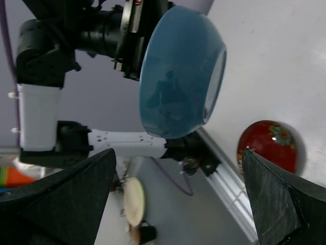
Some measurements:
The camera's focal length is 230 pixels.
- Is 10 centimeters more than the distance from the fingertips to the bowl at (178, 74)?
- Yes.
